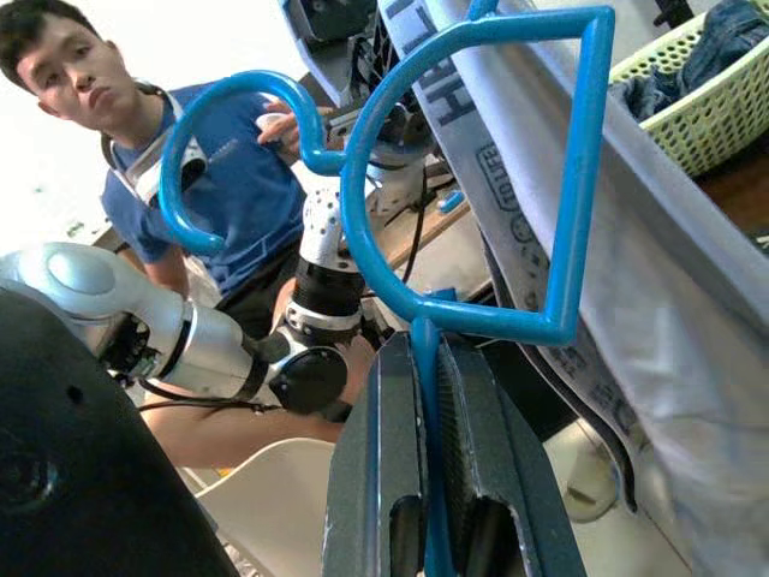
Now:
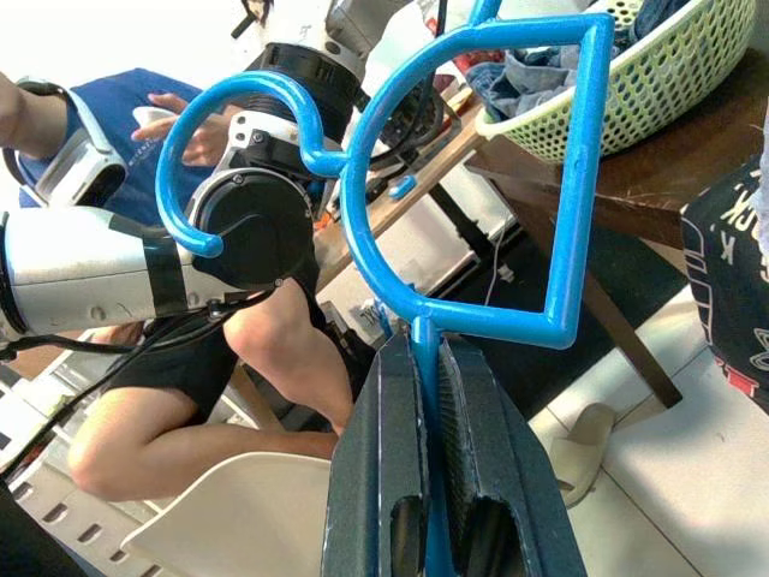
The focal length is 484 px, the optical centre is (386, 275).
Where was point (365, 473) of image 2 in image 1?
on the gripper
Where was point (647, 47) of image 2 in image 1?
[678, 110]
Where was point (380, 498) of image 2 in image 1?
on the gripper
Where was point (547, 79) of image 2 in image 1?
hidden
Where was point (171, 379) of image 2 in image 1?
hidden
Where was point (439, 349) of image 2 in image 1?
on the gripper
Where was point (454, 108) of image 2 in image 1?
hidden
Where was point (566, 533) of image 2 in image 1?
on the gripper
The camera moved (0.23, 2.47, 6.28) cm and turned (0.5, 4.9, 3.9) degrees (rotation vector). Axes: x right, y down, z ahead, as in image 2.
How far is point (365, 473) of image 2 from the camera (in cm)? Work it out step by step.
In image 1: it moves with the camera, so can't triangulate
Estimated depth ≈ 6.6 cm
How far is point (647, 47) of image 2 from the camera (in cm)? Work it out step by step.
In image 1: (678, 110)
Lens distortion: small
With the camera's turn undone = (678, 110) rotated by (-0.5, -4.9, -3.9) degrees = (613, 105)
Shift in y = 105 - 47 = 58 px
Pixels from centre = 105 - 275 = -170 px
Depth = (focal length × move down - pixels from centre × move ahead) / shift = (484 × 2.47 - (-170) × 6.28) / 58 = (1195.48 - (-1067.6)) / 58 = 2263.08 / 58 = 39.0 cm
